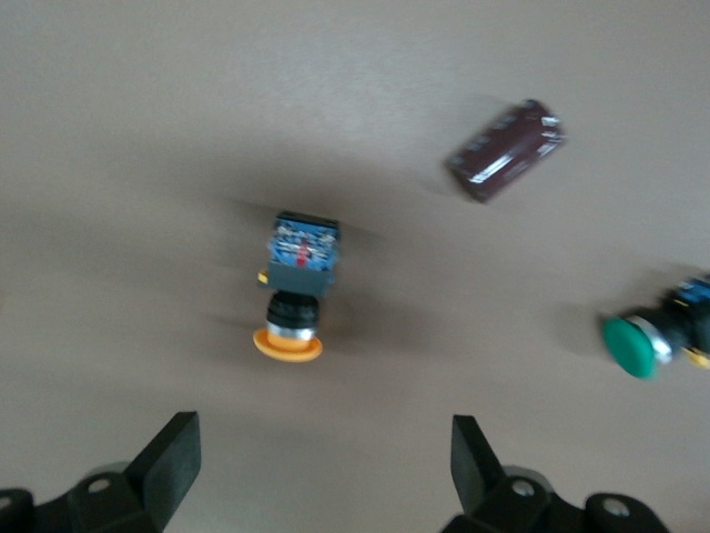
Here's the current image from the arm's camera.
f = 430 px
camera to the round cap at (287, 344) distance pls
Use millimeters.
236 mm from the camera.
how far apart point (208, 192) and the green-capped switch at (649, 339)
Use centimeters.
roughly 26.3 cm
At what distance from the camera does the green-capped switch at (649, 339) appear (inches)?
Its depth is about 9.6 in.
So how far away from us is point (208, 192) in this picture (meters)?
Depth: 0.239 m.
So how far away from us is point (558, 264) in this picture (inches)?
10.1 in, roughly.
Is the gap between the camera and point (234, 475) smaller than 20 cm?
no
